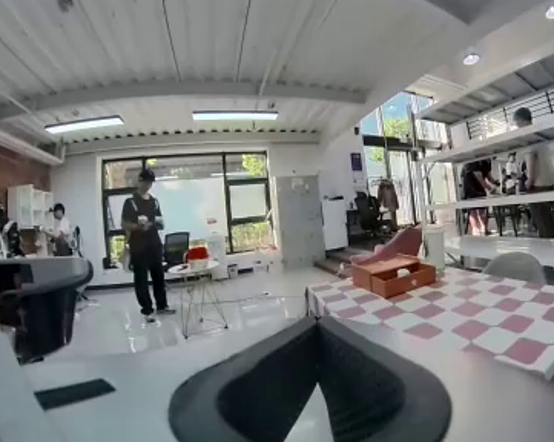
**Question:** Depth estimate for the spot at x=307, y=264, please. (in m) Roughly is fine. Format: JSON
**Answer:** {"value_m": 4.6}

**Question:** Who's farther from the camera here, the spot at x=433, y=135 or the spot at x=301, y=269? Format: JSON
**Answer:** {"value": "spot at x=433, y=135"}

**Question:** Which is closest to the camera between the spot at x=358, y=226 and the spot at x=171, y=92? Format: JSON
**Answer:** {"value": "spot at x=171, y=92"}

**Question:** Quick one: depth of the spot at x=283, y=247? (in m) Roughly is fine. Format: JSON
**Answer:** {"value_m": 4.5}

